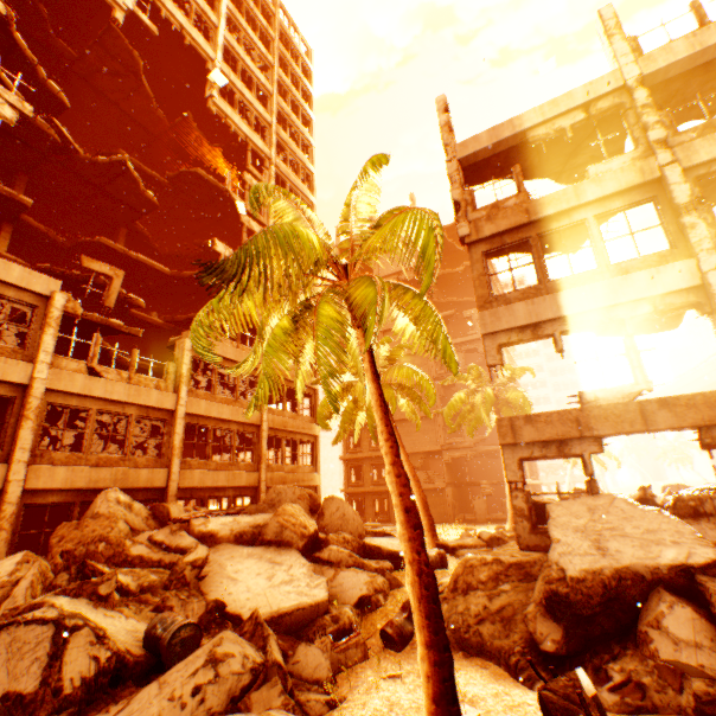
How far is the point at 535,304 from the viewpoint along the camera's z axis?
10.1m

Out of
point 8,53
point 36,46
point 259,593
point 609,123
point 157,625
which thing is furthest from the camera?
point 36,46

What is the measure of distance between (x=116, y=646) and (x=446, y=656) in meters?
4.31

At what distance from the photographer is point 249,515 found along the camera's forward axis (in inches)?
484

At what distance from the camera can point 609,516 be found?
693 cm

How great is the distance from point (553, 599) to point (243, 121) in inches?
1105

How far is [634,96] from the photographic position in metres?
10.2

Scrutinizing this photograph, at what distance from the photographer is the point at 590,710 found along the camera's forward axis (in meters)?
2.52

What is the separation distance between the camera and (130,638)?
18.3 feet

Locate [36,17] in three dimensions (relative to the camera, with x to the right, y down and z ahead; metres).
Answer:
(-15.19, -16.07, 17.75)

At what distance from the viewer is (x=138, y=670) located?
515cm

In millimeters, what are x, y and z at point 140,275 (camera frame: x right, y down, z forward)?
(-13037, -4931, 22568)

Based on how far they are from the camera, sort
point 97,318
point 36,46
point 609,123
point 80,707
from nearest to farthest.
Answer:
1. point 80,707
2. point 609,123
3. point 97,318
4. point 36,46

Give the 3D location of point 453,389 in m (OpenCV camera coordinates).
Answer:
(10.16, 3.36, 40.59)

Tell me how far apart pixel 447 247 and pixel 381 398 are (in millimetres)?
37867

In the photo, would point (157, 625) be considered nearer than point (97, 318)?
Yes

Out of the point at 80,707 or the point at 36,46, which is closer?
the point at 80,707

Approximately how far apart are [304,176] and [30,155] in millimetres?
18112

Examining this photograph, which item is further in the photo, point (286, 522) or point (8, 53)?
point (8, 53)

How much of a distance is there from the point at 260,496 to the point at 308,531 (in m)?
8.22

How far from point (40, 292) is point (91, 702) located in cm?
1211

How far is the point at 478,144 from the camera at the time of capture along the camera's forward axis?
12.3 metres

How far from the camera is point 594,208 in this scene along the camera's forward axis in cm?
1013
